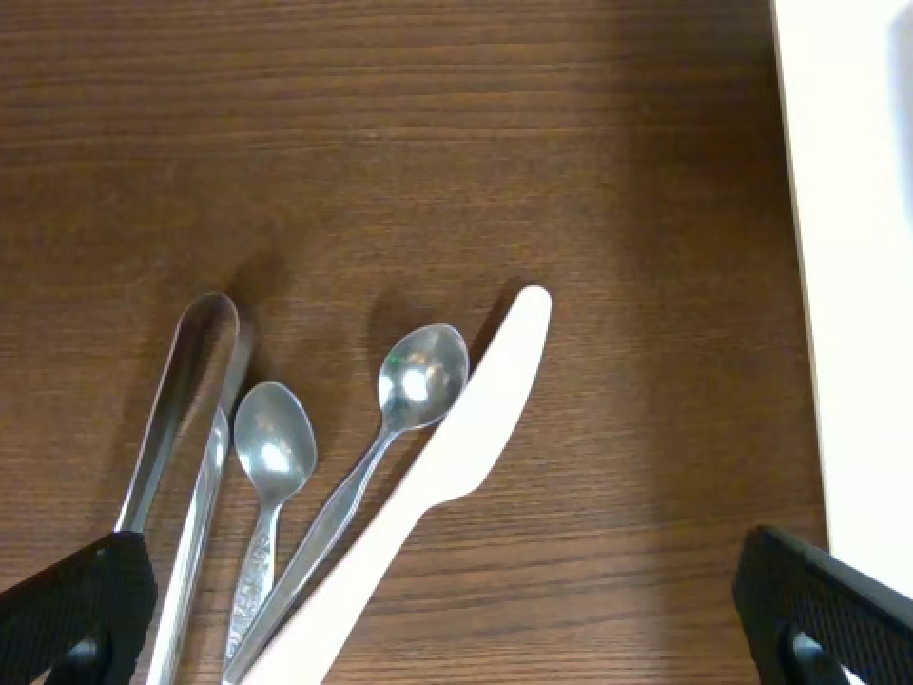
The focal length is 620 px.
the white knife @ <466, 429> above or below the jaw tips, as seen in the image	Above.
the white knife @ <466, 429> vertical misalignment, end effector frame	1.8 inches down.
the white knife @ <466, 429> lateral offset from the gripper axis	0.3 inches right.
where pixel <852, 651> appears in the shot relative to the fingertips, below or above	Below.
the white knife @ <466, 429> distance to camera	8.2 inches.
